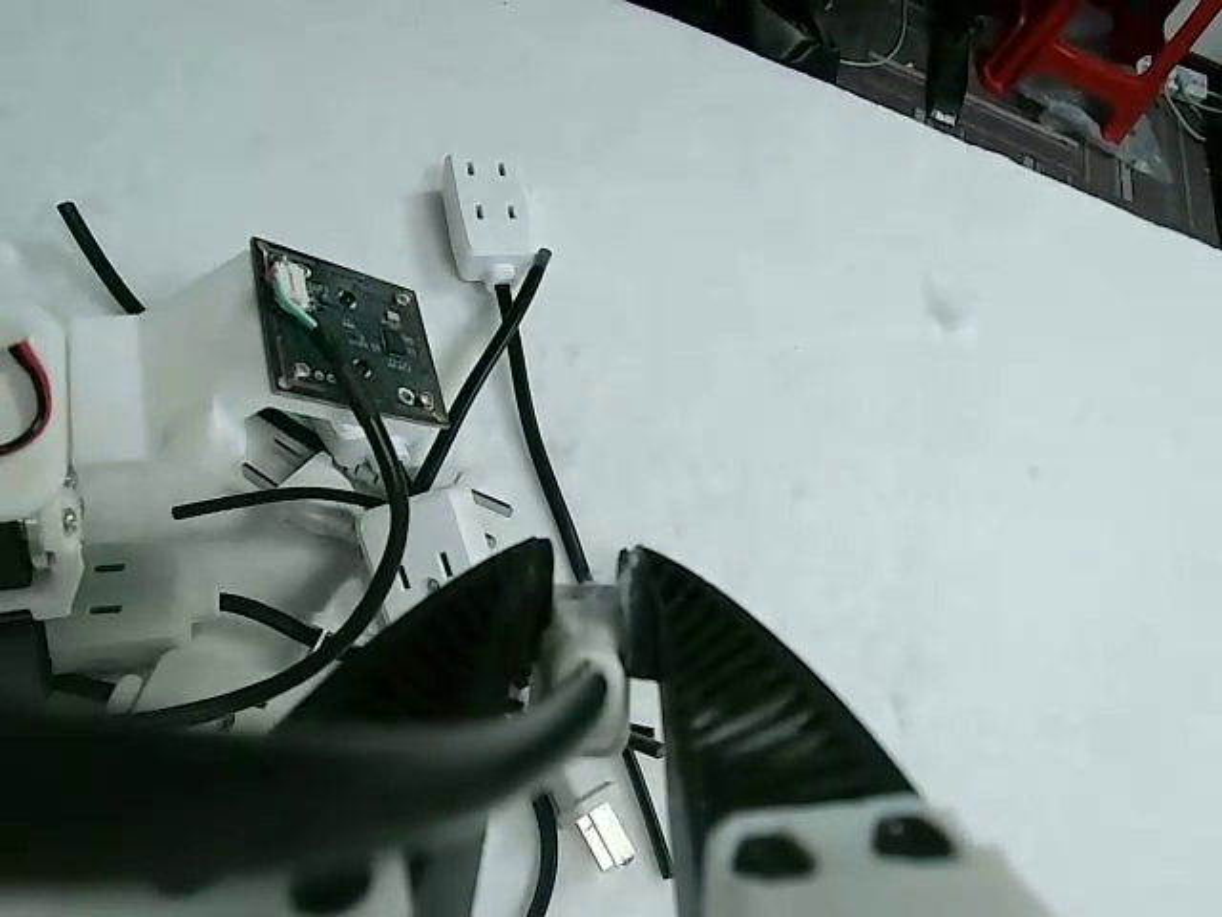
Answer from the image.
For a 0.069 m opening, is the plug at 485,199 narrow enough?
Options: Yes | No
Answer: Yes
